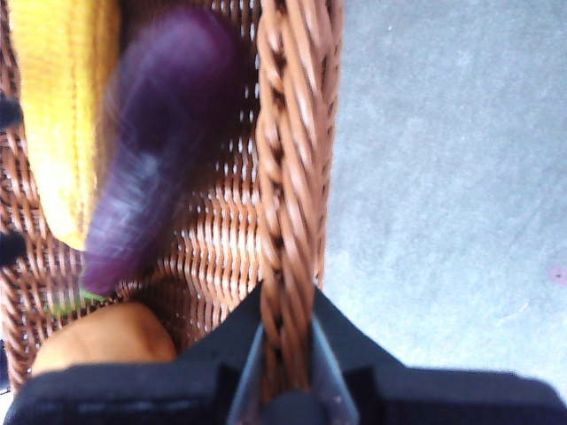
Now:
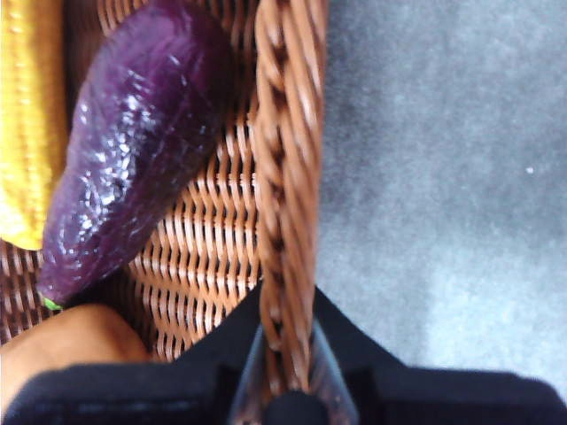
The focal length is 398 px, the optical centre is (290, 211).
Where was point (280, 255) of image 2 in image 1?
moved
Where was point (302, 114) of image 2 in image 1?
moved
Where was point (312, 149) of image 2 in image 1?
moved
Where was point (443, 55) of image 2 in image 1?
out of view
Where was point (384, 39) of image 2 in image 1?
out of view
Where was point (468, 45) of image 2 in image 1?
out of view
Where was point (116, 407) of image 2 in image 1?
on the gripper
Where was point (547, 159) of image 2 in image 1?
out of view
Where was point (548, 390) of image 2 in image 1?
on the gripper
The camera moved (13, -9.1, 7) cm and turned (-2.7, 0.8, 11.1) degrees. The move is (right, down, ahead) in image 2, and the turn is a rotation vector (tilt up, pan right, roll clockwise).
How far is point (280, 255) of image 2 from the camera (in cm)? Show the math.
Match in image 1: it moved, so can't triangulate
Depth by eye ≈ 9.3 cm
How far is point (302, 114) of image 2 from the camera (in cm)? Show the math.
Match in image 1: it moved, so can't triangulate
Depth by eye ≈ 8.7 cm
